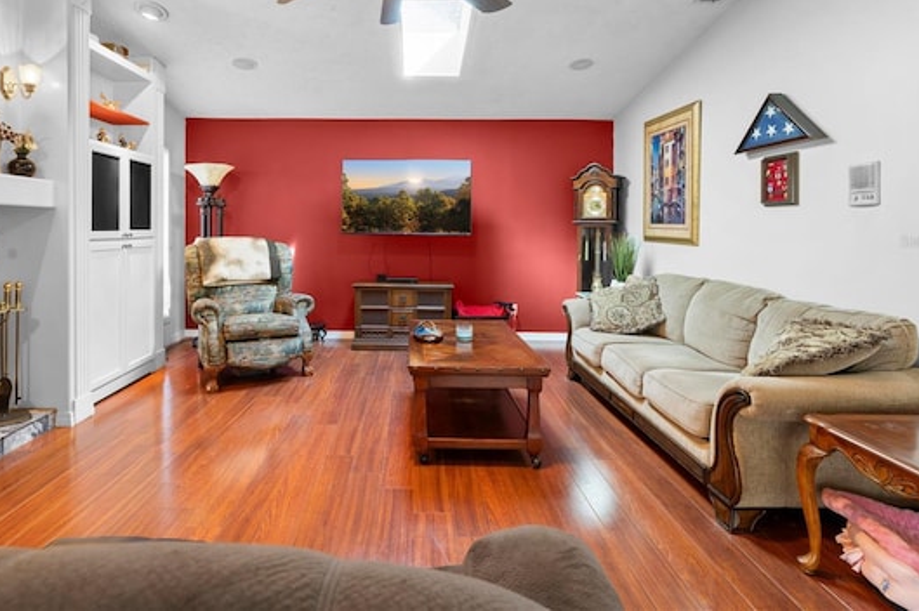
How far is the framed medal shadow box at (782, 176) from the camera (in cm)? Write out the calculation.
Opposite edges: (779, 154), (779, 206)
True size ≈ 32.7 cm
Size in pixels = 206 - 154 = 52 px
Focal length ≈ 500 px
Distance = focal length · true size / size in pixels = 500 · 32.7 / 52 = 314.4 cm
